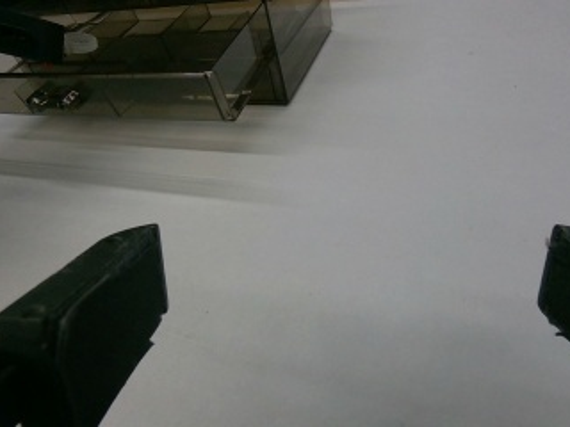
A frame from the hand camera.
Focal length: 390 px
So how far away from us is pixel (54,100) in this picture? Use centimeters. ~24 centimetres.
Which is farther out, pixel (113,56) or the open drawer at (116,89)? Pixel (113,56).
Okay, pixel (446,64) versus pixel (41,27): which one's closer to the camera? Pixel (41,27).
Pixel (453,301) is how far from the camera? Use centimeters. ~15 centimetres.
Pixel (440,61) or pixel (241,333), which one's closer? Pixel (241,333).
